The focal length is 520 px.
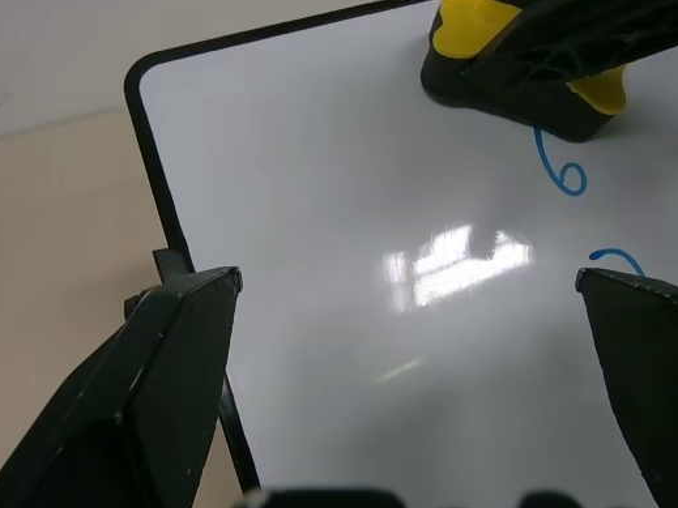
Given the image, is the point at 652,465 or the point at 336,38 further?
the point at 336,38

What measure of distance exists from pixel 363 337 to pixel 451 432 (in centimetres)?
3.6

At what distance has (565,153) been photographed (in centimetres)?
18.2

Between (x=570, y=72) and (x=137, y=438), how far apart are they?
148mm

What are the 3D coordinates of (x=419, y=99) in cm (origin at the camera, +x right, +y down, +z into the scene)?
(3.0, -5.6, 18.4)

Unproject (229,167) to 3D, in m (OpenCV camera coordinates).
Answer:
(-0.035, -0.028, 0.168)

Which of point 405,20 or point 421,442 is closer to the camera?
point 421,442

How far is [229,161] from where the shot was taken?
0.553 feet

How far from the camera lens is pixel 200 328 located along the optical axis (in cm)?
8.3

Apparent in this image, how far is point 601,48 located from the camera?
0.138 metres

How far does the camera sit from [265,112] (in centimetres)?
17.6

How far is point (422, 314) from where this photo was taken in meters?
0.159

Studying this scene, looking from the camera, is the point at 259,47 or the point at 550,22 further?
the point at 259,47

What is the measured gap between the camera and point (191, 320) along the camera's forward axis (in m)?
0.080

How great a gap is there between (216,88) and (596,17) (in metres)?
0.119

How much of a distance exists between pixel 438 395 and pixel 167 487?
3.57 inches

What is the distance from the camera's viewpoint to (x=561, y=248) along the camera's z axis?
0.169 meters

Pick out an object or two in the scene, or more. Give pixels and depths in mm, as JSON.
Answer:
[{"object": "short blue curve", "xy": [609, 251], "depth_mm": 171}, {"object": "eraser", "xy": [476, 28], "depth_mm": 156}]
